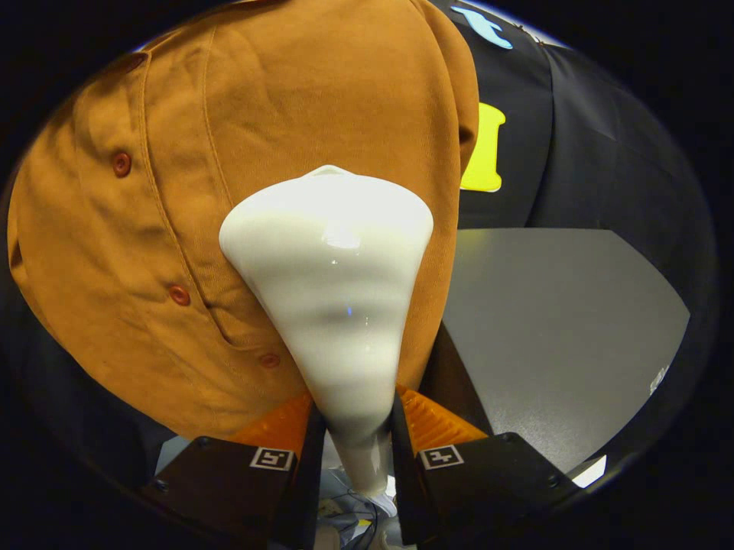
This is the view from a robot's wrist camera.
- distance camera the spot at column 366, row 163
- 111 millimeters.
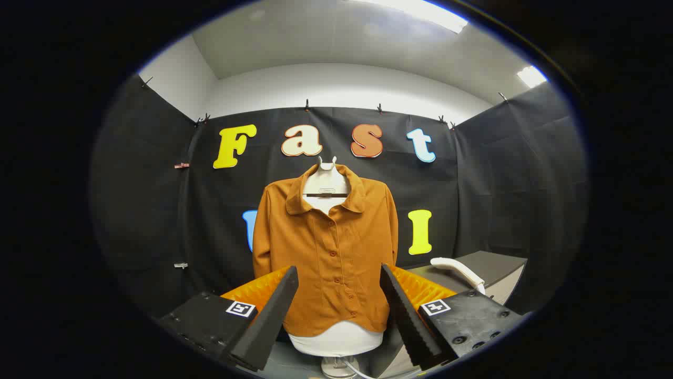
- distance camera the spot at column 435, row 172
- 1029 millimeters.
